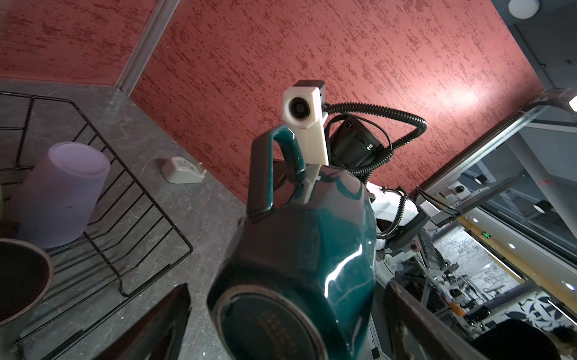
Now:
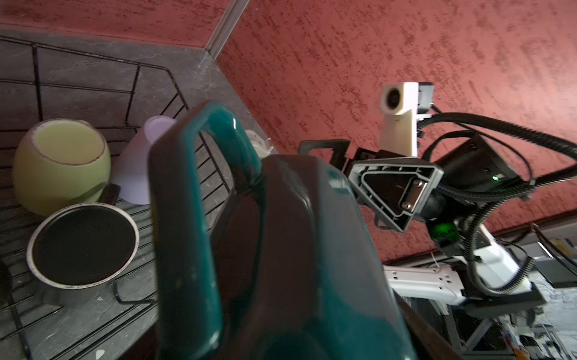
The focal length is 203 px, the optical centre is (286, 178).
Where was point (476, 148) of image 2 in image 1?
[352, 125]
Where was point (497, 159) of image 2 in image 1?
[363, 129]
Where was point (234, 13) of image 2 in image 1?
[144, 51]
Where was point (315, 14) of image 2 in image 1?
[225, 49]
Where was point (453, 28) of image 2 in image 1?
[331, 55]
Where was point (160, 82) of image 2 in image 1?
[62, 120]
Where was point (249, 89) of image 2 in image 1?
[172, 120]
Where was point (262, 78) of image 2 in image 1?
[184, 109]
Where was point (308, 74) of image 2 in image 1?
[228, 100]
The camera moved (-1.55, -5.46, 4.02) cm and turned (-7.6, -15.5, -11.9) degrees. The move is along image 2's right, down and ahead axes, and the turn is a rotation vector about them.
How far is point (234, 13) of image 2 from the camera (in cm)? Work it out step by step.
Same point in image 1: (144, 51)
Lens distortion: small, but non-square pixels can throw off triangulation
Estimated depth ≈ 65.5 cm
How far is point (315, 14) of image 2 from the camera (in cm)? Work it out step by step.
Same point in image 1: (225, 49)
Lens distortion: small, but non-square pixels can throw off triangulation
Estimated depth ≈ 58.3 cm
